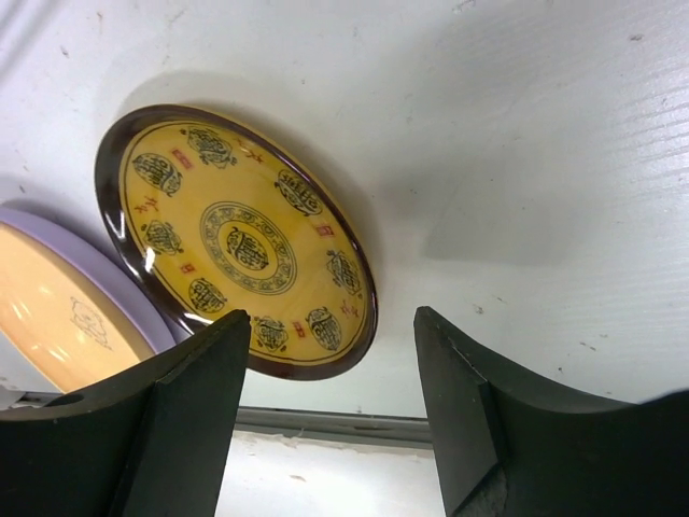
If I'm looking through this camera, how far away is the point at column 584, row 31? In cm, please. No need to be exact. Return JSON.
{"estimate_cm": 10}
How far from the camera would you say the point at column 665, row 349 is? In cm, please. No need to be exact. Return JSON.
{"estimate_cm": 15}
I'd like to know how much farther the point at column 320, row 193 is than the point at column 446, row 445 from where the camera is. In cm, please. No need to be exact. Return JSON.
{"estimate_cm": 5}
